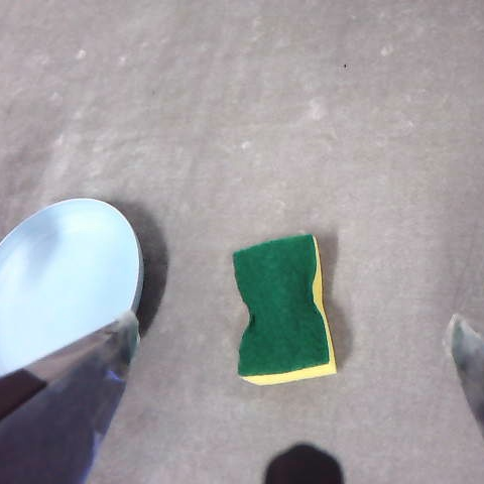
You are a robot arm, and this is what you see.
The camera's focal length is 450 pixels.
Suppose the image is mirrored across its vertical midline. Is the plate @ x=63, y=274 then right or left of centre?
Right.
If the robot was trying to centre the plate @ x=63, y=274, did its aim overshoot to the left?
No.
